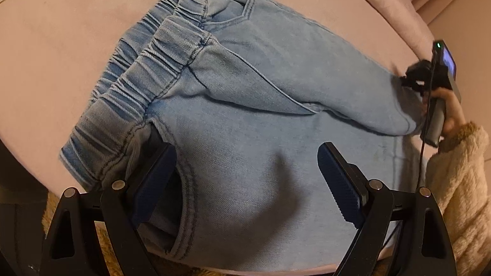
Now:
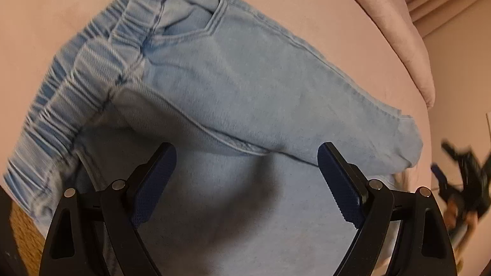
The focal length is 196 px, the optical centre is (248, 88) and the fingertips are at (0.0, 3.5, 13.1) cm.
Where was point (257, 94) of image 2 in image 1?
[297, 60]
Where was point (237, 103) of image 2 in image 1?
[284, 67]
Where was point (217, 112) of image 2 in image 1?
[273, 73]
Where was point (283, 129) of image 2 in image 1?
[324, 83]
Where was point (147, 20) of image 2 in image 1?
[198, 10]
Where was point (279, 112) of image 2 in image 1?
[317, 72]
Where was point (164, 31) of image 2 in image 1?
[212, 18]
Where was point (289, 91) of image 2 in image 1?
[319, 56]
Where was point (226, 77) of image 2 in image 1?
[272, 47]
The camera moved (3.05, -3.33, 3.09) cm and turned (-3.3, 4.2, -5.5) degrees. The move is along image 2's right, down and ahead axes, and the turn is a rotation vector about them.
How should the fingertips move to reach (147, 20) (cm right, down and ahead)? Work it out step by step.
Same point in image 1: (198, 10)
Lens distortion: too large to triangulate
Depth ≈ 13.8 cm
Right of the camera ≈ -8.2 cm
Down from the camera ≈ -5.5 cm
From the fingertips = (right, down, depth) - fingertips = (-8.2, -5.5, 13.8) - (0.0, 3.5, 13.1) = (-8.2, -9.0, 0.7) cm
Between the fingers? no
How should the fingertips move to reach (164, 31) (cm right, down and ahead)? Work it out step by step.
Same point in image 1: (212, 18)
Lens distortion: too large to triangulate
Depth ≈ 14.7 cm
Right of the camera ≈ -6.9 cm
Down from the camera ≈ -4.7 cm
From the fingertips = (right, down, depth) - fingertips = (-6.9, -4.7, 14.7) - (0.0, 3.5, 13.1) = (-6.9, -8.2, 1.6) cm
Between the fingers? no
